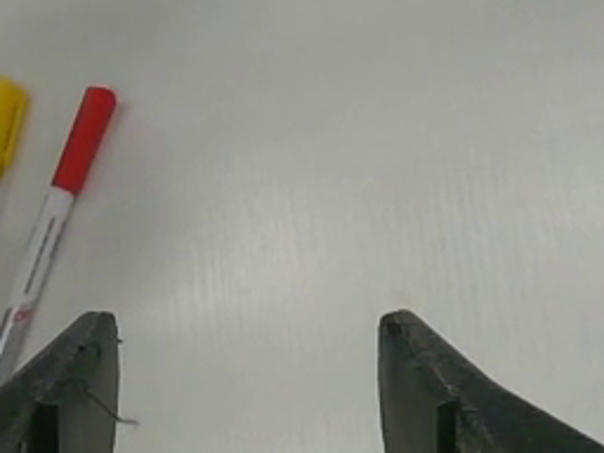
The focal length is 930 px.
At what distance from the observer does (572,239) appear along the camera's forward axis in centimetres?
28.0

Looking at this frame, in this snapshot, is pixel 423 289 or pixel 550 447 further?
pixel 423 289

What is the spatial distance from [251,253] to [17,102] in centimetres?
12.6

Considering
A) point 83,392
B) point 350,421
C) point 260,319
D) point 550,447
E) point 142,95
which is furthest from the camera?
point 142,95

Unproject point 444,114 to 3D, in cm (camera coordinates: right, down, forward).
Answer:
(4.6, -3.6, 30.6)

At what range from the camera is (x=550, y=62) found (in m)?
0.298

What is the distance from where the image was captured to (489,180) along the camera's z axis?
29.4 centimetres

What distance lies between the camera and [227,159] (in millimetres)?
331

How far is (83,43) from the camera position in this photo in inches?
14.63

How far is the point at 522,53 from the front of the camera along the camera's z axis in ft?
0.991

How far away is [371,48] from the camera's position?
0.322 meters

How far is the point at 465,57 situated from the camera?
30.9 centimetres

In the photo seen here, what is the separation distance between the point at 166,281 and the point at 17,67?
123 millimetres

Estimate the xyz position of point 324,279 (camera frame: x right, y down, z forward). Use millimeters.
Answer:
(7, 17, 305)

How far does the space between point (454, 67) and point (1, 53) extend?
19.5 cm

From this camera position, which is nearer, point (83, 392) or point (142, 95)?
point (83, 392)

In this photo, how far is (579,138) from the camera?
288 mm

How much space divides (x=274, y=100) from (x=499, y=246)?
9.7 cm

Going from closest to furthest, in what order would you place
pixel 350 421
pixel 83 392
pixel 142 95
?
pixel 83 392, pixel 350 421, pixel 142 95

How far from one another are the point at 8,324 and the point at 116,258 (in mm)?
47

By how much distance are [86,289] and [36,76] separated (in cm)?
9.7

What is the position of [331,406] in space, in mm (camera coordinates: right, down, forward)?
(9, 57, 293)
